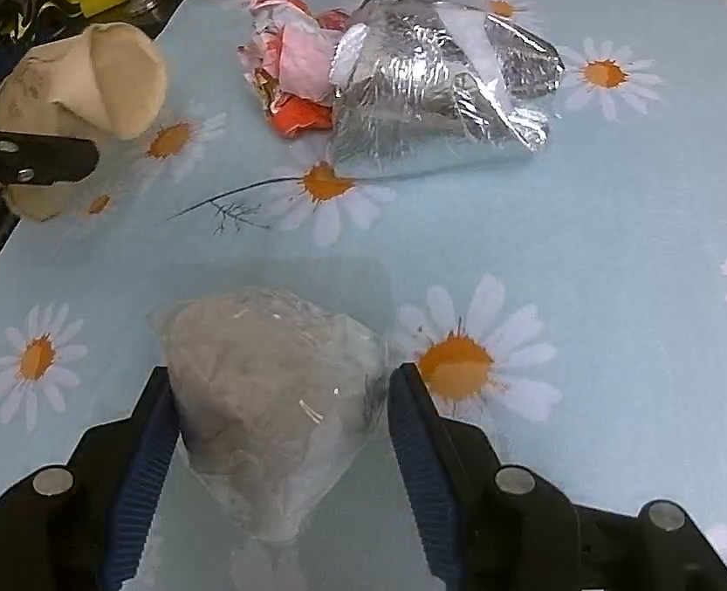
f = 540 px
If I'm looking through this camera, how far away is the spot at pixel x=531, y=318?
17.3cm
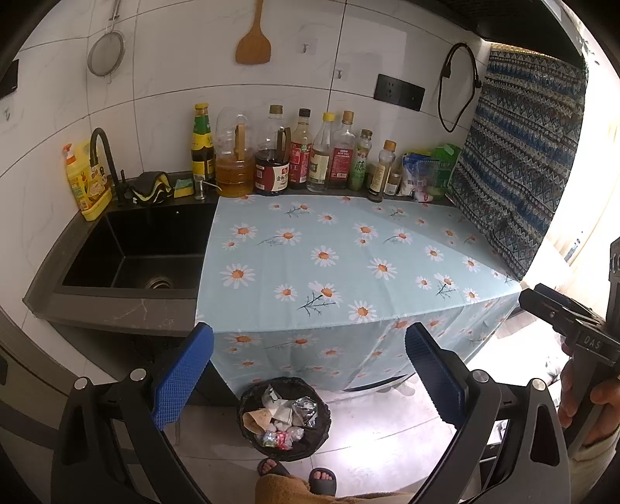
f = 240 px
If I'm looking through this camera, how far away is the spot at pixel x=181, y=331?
34.7cm
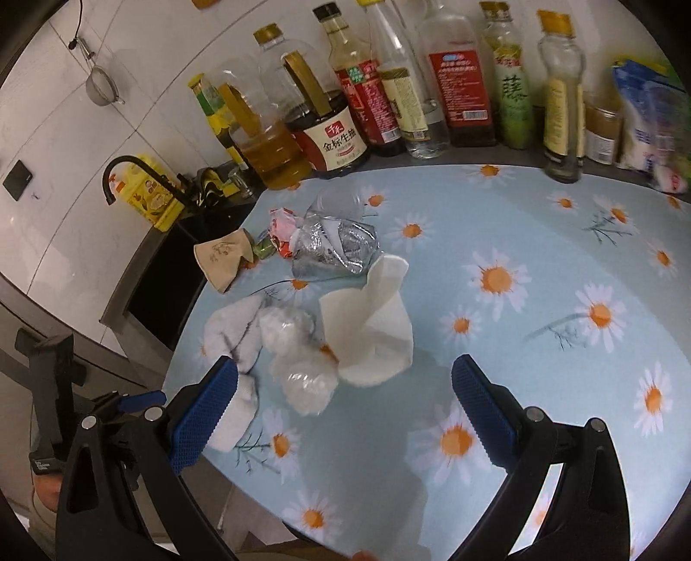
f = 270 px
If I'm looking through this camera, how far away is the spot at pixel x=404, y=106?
26.7cm
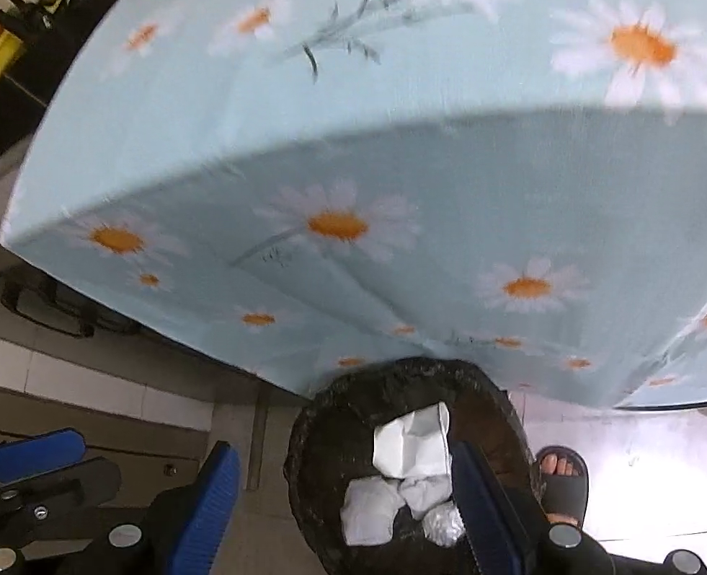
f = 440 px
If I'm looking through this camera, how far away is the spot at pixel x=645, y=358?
28.2cm
